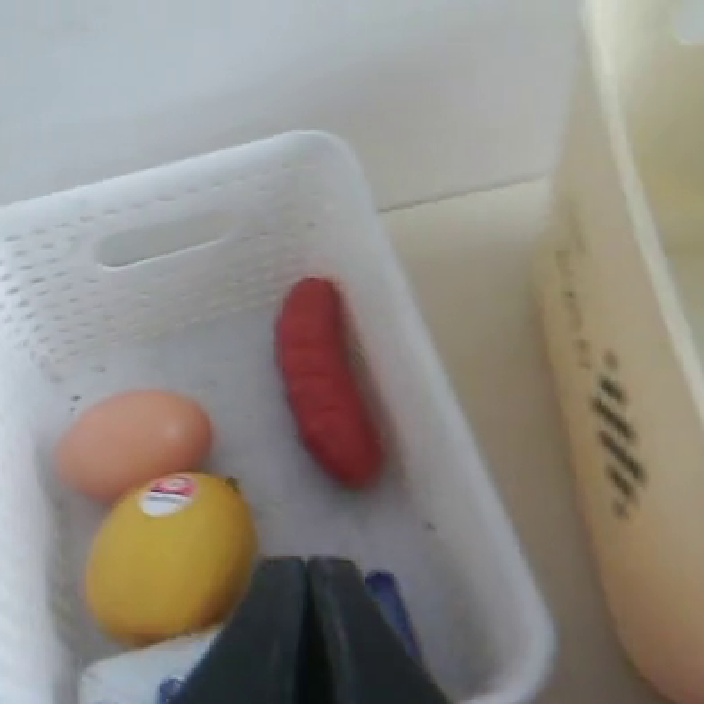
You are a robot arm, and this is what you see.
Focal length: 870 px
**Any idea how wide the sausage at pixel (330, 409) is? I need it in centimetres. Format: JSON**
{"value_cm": 2.7}

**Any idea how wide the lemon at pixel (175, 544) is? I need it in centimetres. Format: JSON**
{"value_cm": 5.8}

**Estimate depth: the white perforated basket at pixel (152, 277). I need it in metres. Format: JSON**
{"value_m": 0.357}

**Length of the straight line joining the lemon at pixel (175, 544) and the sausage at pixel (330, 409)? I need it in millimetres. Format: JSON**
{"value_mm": 82}

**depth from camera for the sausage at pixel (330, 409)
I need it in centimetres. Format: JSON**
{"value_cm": 32.9}

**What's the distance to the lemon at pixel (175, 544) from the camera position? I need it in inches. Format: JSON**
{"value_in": 11.0}

